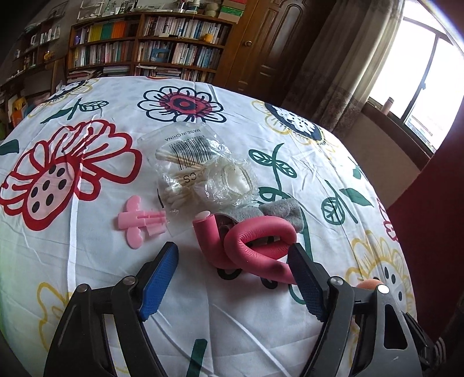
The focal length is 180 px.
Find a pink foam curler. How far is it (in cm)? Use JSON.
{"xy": [248, 259], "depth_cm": 10.6}
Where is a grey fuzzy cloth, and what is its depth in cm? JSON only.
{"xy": [286, 208], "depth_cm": 15.1}
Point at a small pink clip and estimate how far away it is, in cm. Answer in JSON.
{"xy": [132, 219], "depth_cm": 12.0}
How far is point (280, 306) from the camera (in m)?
0.117
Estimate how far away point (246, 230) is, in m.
0.111
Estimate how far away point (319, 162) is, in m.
0.282
